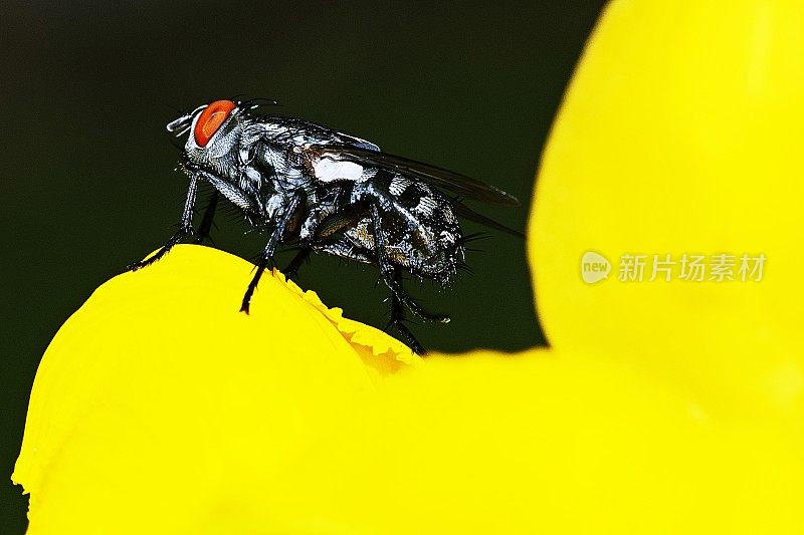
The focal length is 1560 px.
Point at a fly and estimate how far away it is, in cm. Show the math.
Location: (331, 200)
Endpoints: (168, 127), (521, 236)
Span in the image = √((521 − 168)² + (236 − 127)²) = 369 px
Actual span ≈ 1.3 cm
Depth = focal length × actual span / span in the image = 1560 × 1.3 / 369 = 5.5 cm
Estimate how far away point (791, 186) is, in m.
0.054
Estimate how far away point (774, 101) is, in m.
0.054
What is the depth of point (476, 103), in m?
0.057
